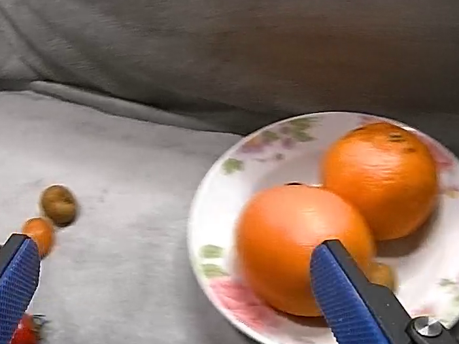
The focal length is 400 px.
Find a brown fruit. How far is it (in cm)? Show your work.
Location: (57, 201)
Edge pixels: (44, 189), (74, 220)
Size in the image = √((74 − 44)² + (220 − 189)²) = 43 px
True size ≈ 3.1 cm
Distance from the camera = focal length × true size / size in the image = 400 × 3.1 / 43 = 28.8 cm
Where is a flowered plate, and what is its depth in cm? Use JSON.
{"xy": [442, 263], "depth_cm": 17.9}
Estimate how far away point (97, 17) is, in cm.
31.3
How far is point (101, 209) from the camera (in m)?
0.291
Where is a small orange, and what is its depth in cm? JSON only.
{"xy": [381, 166], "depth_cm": 19.1}
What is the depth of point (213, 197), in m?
0.246
